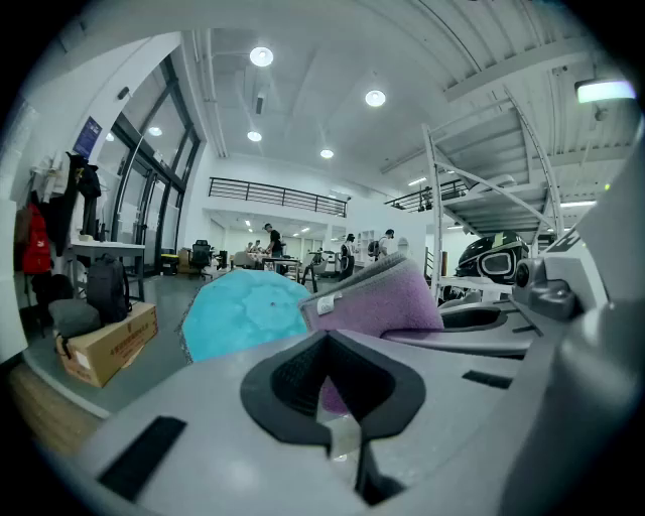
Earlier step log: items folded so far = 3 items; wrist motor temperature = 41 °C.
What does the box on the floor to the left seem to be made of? It seems to be made of cardboard.
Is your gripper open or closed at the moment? It looks partly open.
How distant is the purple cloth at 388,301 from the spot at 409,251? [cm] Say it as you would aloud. four hundred fifty-nine centimetres
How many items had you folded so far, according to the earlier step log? I had folded 3 items.
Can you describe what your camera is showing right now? I see a large, high-ceilinged workspace with people in the background, a cardboard box and bags on the left, and purple and bright blue items just beyond my gripper.
